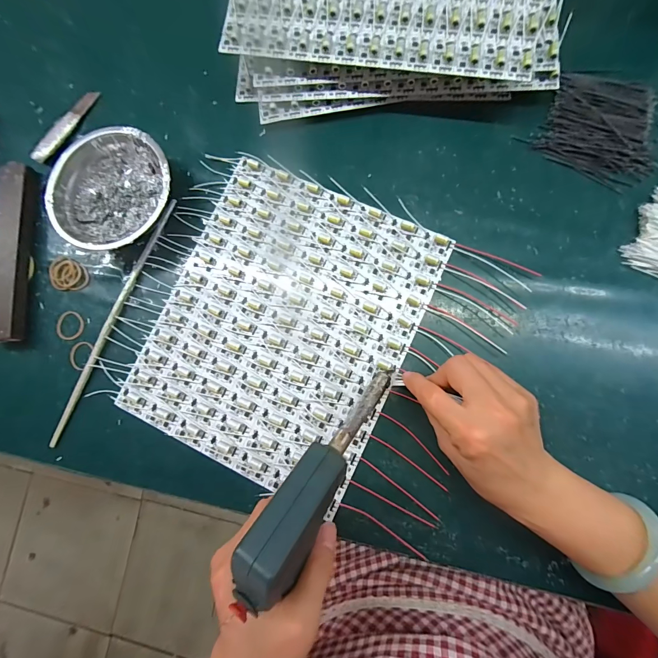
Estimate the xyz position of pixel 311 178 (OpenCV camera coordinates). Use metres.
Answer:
(-0.018, -0.156, 0.338)

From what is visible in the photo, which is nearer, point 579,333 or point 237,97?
point 579,333

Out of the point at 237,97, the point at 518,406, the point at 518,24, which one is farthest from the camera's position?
the point at 237,97

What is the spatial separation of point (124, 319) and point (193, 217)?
129mm

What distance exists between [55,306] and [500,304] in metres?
0.462

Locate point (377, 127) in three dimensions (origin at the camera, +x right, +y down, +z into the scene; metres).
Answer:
(0.052, -0.215, 0.349)

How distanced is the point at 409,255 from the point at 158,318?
26.3 centimetres

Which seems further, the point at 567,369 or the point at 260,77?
the point at 260,77

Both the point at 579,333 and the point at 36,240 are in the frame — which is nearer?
the point at 579,333

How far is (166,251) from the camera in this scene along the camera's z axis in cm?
34.7

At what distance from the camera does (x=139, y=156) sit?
341 millimetres

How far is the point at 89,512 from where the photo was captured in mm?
1086

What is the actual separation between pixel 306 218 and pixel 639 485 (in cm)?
38.2

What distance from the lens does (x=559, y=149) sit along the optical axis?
1.039ft

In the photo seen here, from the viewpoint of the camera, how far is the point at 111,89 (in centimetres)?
38.2

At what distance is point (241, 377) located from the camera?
0.322m

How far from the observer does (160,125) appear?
363mm

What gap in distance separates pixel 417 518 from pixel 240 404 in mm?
192

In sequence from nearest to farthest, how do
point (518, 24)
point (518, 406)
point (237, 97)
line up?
1. point (518, 406)
2. point (518, 24)
3. point (237, 97)

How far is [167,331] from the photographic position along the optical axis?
33.3 centimetres

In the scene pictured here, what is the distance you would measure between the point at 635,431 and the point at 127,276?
507 millimetres

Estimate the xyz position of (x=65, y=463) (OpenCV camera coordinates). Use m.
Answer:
(-0.267, 0.137, 0.330)

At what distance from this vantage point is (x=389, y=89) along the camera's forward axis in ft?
1.064
